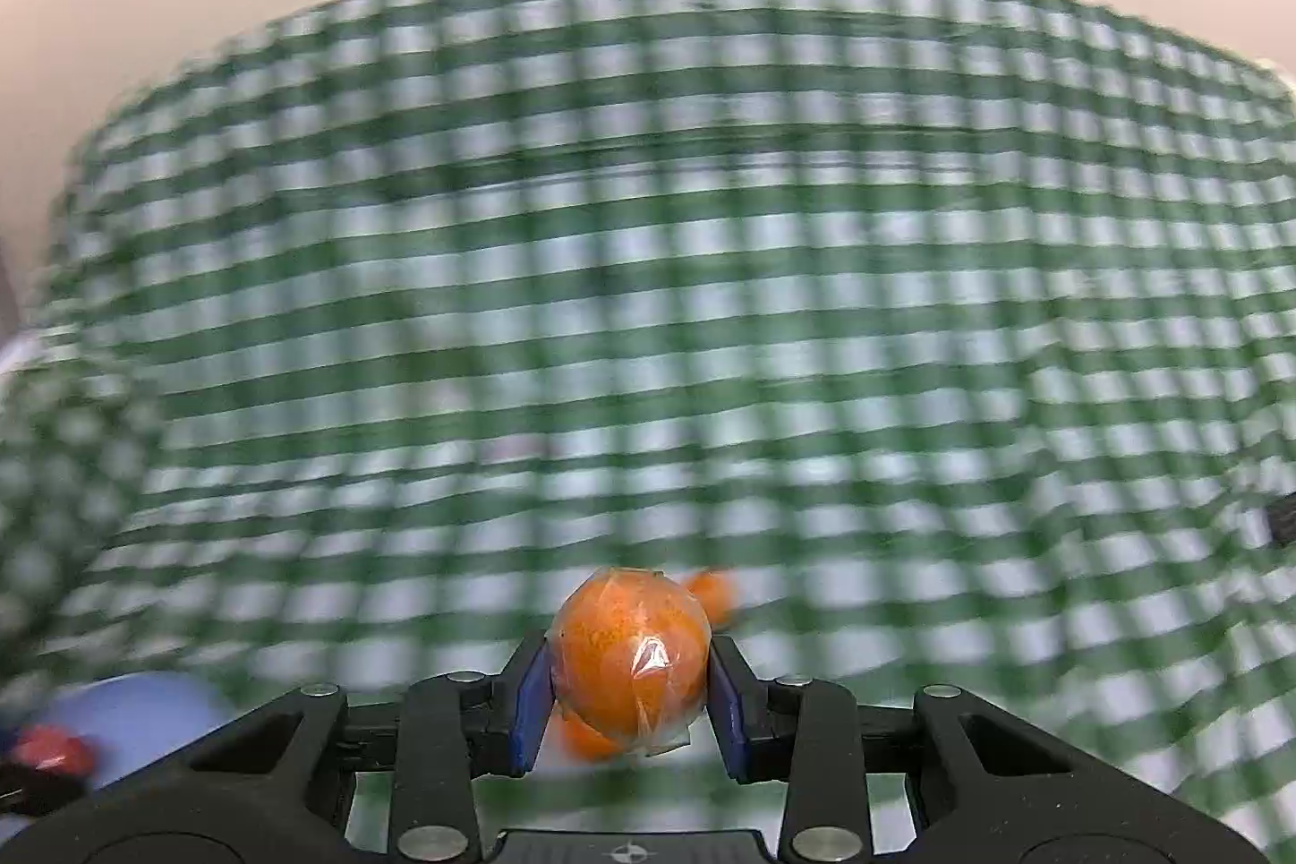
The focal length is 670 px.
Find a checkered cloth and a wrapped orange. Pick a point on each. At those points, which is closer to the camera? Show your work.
Checkered cloth: at (726, 295), depth ≈ 55.3 cm
Wrapped orange: at (629, 663), depth ≈ 12.4 cm
Comparison: 12.4 < 55.3
Answer: wrapped orange
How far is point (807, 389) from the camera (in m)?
0.54
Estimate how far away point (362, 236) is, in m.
0.54
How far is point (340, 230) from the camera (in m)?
0.54
